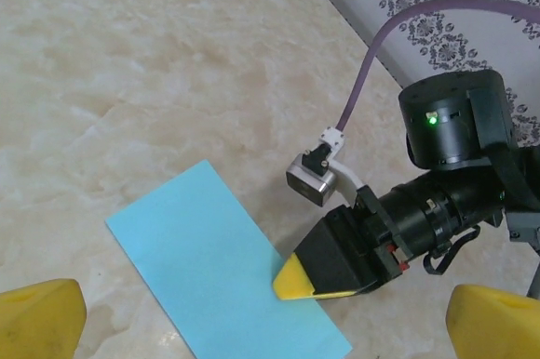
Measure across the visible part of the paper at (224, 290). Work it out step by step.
Real size ≈ 10.0 cm
Opposite edges: (177, 328), (276, 251)
Size in the image = √((276 - 177)² + (328 - 251)²) = 125 px
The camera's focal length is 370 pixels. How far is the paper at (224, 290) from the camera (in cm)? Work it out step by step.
Depth = focal length · real size / size in the image = 370 · 10.0 / 125 = 29.6 cm
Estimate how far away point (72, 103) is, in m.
0.327
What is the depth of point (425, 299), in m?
0.412
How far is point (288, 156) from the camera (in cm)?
42.3
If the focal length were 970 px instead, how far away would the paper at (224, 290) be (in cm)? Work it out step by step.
Depth = focal length · real size / size in the image = 970 · 10.0 / 125 = 77.6 cm
